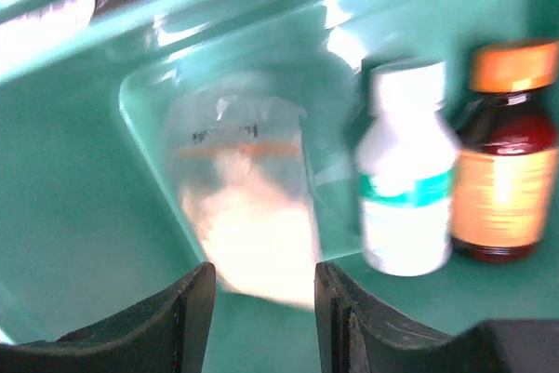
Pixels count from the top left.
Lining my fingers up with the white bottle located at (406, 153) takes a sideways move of 6 cm right.
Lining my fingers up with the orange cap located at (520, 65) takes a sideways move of 10 cm right.
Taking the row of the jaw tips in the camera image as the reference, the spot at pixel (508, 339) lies below it.
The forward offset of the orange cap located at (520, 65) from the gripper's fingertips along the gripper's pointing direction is 6 cm.
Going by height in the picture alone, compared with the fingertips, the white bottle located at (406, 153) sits higher.
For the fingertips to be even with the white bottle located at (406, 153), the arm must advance 4 cm.
